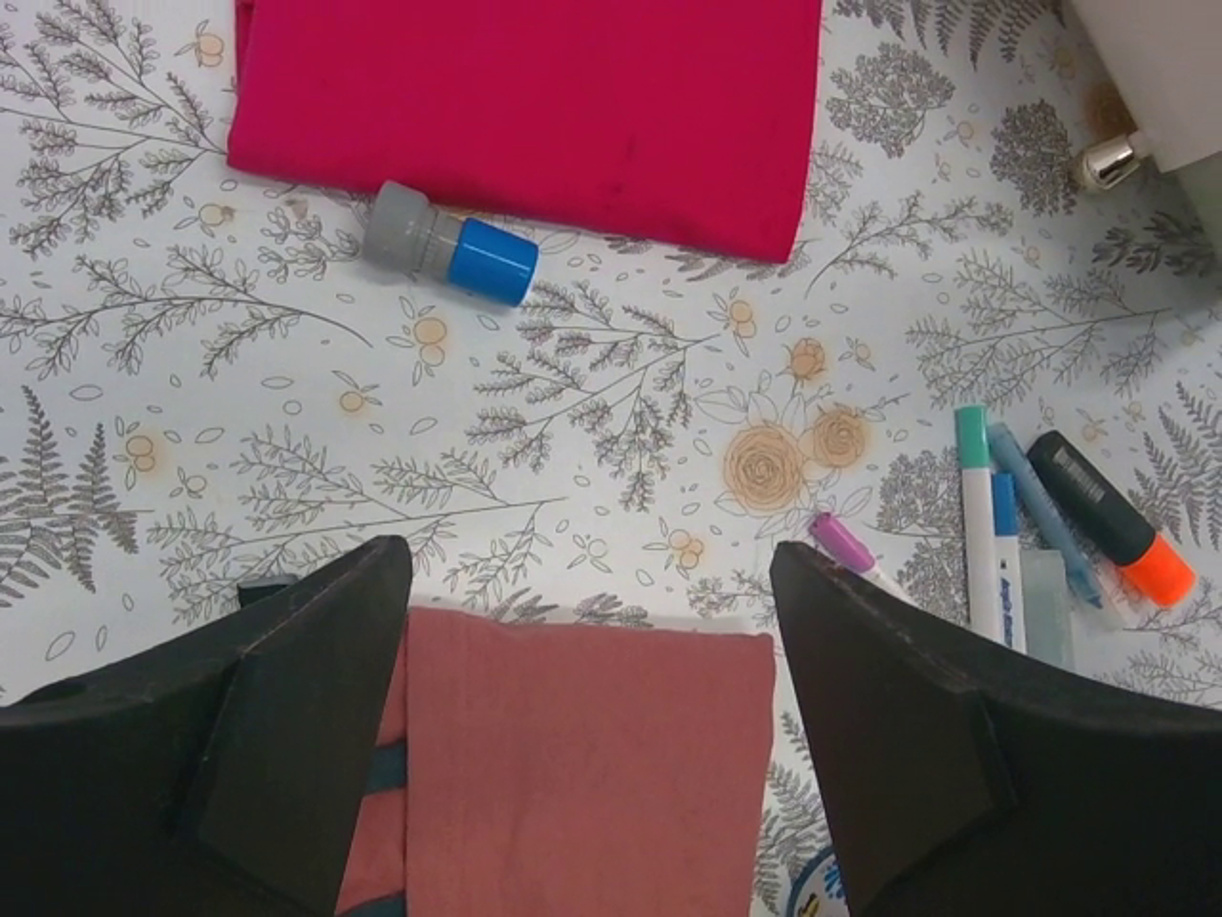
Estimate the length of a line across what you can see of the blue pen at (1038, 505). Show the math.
Physical size ≈ 10.7 cm
Edges: (990, 424), (1098, 606)
Size in pixels = √((1098 - 990)² + (606 - 424)²) = 212 px
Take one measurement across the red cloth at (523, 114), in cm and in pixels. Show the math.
Physical size ≈ 23.8 cm
Edges: (239, 99), (809, 131)
Size in pixels = √((809 - 239)² + (131 - 99)²) = 571 px
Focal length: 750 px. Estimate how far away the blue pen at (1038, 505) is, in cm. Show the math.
Depth = focal length · physical size / size in pixels = 750 · 10.7 / 212 = 37.9 cm
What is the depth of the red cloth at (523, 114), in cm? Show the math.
Depth = focal length · physical size / size in pixels = 750 · 23.8 / 571 = 31.3 cm
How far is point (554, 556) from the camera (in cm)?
31.2
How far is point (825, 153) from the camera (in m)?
0.36
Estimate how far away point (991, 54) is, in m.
0.39
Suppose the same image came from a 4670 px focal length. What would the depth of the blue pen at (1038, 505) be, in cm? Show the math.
Depth = focal length · physical size / size in pixels = 4670 · 10.7 / 212 = 235.7 cm
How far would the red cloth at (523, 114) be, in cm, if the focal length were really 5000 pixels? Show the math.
Depth = focal length · physical size / size in pixels = 5000 · 23.8 / 571 = 208.4 cm
